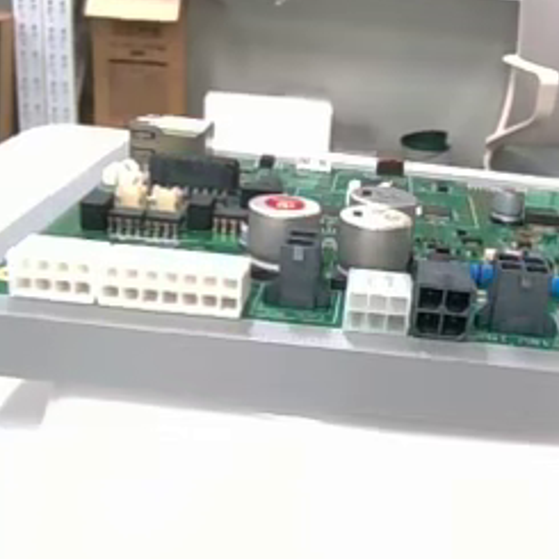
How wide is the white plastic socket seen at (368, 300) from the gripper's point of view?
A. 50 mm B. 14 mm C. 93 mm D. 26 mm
B
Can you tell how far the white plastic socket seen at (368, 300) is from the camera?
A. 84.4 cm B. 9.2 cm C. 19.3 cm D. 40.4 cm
C
